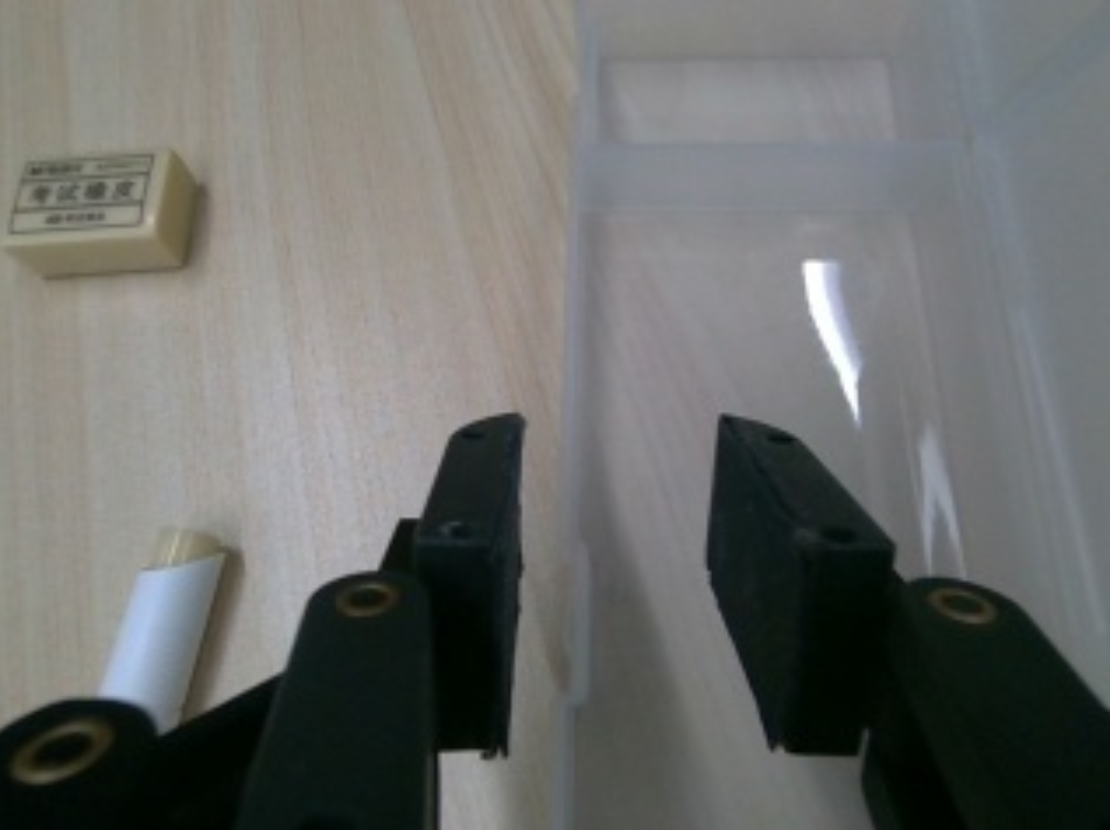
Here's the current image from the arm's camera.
What depth does the camera see the small eraser at <103, 208> at in m?
0.15 m
Determine whether the small eraser at <103, 208> is wider than 0.01 m.
yes
Depth to the box at <926, 243>, please. [m]
0.15 m
